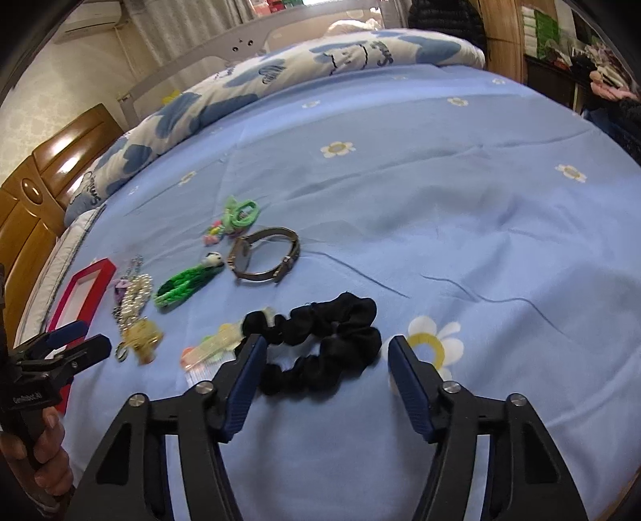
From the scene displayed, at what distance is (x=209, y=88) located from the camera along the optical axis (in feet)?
1.99

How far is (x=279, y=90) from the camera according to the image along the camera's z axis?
2.090 feet

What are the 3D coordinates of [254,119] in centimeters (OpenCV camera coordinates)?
(-17.8, -39.0, 50.8)

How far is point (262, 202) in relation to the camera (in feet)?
0.92

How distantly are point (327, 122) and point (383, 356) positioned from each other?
41.6 cm

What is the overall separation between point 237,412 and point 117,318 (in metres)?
0.27

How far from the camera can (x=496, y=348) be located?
0.12m

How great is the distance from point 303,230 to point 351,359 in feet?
0.46

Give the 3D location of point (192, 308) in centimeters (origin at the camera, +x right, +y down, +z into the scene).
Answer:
(-12.5, 3.0, 20.5)

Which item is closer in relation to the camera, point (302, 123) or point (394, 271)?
point (394, 271)

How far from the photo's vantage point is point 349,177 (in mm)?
271

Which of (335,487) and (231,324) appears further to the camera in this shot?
(231,324)

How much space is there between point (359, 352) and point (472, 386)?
0.07 m

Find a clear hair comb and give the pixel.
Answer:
(208, 353)

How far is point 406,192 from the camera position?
0.23 m

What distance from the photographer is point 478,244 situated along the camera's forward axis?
0.17 metres

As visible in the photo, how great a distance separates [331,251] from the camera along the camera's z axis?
0.21 meters

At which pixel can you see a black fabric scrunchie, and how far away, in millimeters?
(325, 345), 134 millimeters

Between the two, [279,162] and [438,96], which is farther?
[438,96]
